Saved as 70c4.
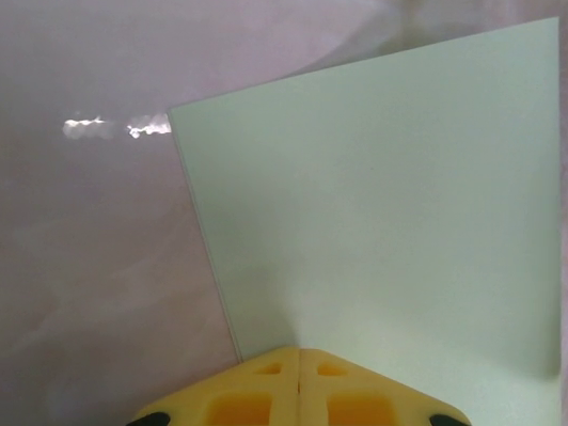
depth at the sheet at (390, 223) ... 3.7 inches
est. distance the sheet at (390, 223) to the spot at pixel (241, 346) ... 1.6 inches
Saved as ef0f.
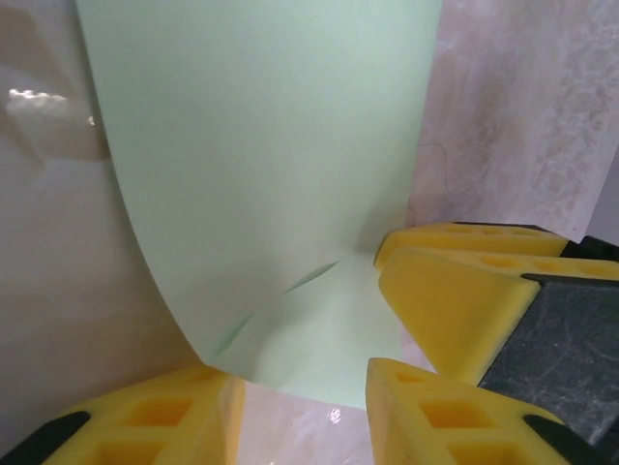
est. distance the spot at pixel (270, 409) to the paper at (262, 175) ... 3.0 inches
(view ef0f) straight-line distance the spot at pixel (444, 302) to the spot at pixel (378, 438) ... 1.3 inches
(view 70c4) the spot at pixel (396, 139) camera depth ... 3.5 inches
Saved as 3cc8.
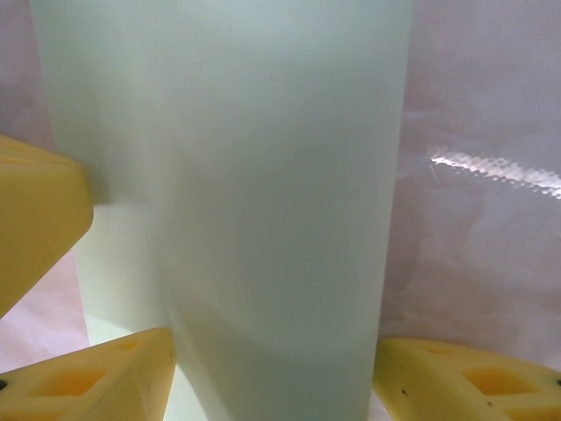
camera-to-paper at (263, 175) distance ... 2.7 inches
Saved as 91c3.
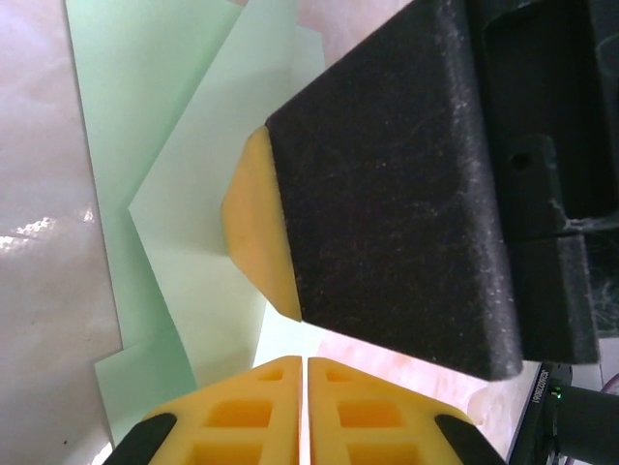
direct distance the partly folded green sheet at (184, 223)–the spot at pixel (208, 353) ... 1.5 inches
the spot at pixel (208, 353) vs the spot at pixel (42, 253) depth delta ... 1.1 inches
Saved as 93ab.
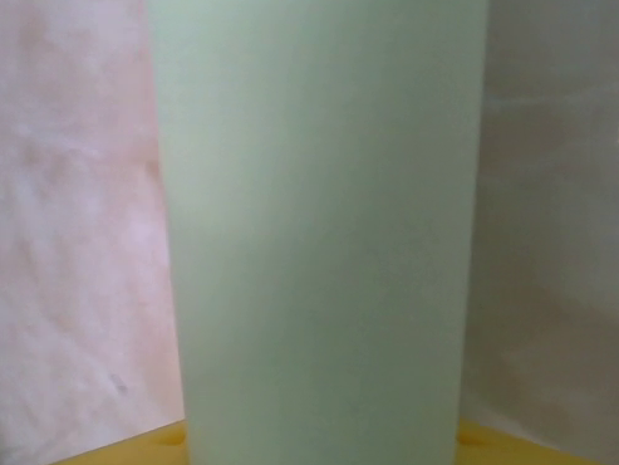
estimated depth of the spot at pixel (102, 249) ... 7.5 inches
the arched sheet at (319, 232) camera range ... 2.1 inches
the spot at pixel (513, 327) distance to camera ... 3.7 inches
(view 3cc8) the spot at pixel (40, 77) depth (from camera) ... 3.0 inches
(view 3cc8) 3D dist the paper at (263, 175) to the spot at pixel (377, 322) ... 1.7 inches
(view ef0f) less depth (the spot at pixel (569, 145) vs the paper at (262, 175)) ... The paper at (262, 175)
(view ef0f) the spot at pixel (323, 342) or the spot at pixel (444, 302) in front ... The spot at pixel (444, 302)
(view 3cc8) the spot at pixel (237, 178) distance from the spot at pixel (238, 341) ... 1.6 inches
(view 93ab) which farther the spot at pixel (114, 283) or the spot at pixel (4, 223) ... The spot at pixel (4, 223)
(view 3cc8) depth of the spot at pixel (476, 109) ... 2.5 inches
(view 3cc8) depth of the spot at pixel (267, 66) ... 2.4 inches
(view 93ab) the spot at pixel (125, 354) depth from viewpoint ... 7.7 inches
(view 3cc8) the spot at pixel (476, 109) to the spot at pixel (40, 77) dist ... 3.6 inches
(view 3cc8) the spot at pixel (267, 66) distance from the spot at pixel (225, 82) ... 0.3 inches
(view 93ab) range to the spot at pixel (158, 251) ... 6.5 inches
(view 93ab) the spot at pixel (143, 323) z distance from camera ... 7.1 inches
